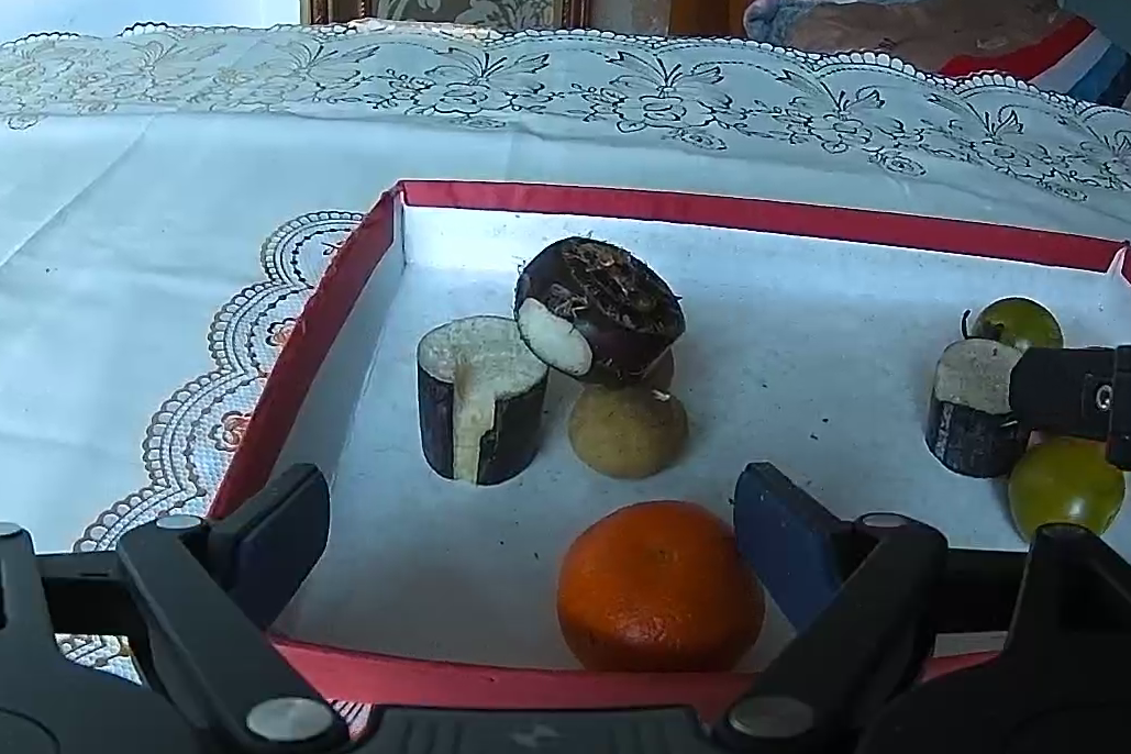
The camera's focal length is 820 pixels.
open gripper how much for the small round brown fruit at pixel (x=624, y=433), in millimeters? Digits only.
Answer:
31
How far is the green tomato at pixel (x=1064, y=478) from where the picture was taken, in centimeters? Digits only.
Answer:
18.1
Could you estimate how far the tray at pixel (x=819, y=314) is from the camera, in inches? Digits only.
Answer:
11.4
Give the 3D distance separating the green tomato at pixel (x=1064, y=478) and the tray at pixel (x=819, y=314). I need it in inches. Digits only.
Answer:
4.8
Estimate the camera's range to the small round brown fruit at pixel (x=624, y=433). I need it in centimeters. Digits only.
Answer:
20.6
